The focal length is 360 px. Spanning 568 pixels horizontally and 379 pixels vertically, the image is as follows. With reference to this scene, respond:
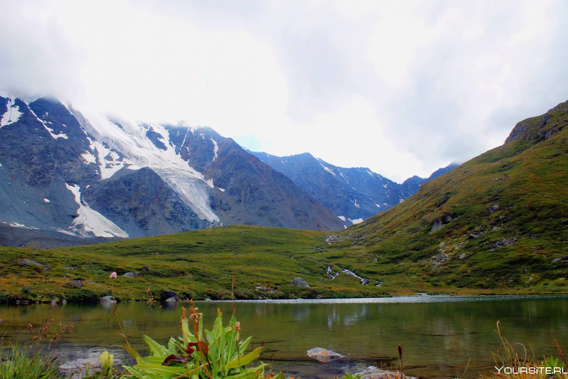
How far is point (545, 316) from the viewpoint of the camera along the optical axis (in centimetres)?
3743

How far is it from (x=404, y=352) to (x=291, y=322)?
613 inches

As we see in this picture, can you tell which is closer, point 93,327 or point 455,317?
point 93,327

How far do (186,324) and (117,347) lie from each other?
19.6 meters

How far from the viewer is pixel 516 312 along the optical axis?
140ft

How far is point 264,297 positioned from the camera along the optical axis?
78419 millimetres

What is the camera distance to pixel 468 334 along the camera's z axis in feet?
85.9

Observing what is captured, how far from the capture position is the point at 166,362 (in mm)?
3914

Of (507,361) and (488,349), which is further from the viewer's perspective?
(488,349)

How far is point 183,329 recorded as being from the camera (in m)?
4.30

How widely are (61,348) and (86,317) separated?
53.4 feet

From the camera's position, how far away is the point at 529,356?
59.7 feet

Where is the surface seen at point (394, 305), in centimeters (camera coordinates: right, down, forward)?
(1761, 1862, 5805)

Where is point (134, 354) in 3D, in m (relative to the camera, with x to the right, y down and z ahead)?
(-1.72, 1.89, 4.15)

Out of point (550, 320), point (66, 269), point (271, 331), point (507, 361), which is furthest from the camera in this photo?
point (66, 269)

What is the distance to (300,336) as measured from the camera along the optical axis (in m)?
26.4

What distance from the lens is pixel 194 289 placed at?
2976 inches

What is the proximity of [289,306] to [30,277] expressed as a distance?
45608 mm

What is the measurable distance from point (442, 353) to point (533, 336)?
30.2 feet

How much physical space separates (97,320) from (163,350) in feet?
108

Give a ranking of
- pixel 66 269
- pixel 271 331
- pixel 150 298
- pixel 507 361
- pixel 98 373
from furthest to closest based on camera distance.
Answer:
pixel 66 269
pixel 271 331
pixel 507 361
pixel 150 298
pixel 98 373

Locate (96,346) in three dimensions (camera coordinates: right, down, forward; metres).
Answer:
(-10.66, 8.92, 20.58)

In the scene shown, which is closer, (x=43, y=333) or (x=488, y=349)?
(x=43, y=333)
